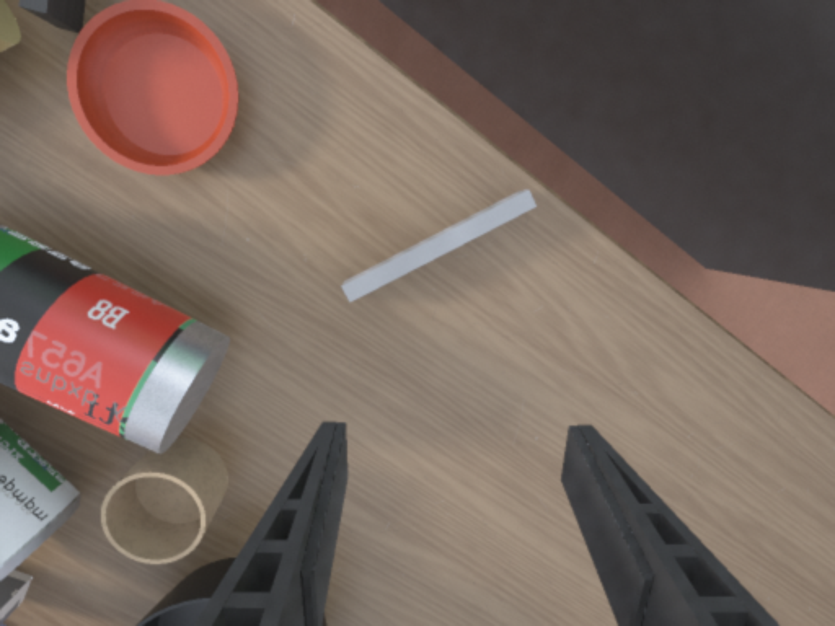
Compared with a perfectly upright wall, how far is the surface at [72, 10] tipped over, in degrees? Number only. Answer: 0
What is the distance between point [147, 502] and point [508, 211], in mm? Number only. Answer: 232
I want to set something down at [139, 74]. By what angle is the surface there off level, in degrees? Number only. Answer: 0
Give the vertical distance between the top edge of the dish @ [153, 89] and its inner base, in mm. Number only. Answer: 11
